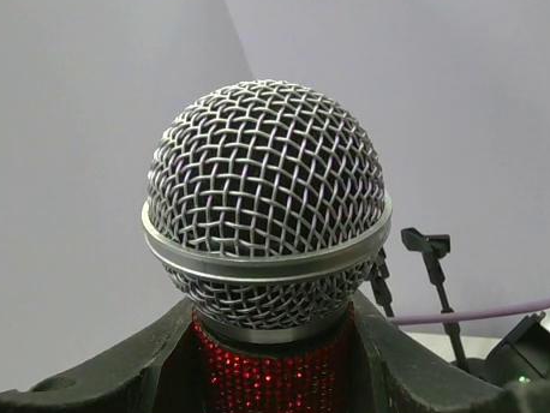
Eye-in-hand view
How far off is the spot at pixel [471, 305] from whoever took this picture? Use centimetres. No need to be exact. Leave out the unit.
88
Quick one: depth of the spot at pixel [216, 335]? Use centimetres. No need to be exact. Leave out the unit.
10
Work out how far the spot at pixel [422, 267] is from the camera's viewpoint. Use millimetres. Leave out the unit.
913
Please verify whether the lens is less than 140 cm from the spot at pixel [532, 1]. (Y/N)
Y
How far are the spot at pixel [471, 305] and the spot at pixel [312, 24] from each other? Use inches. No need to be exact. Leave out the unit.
24
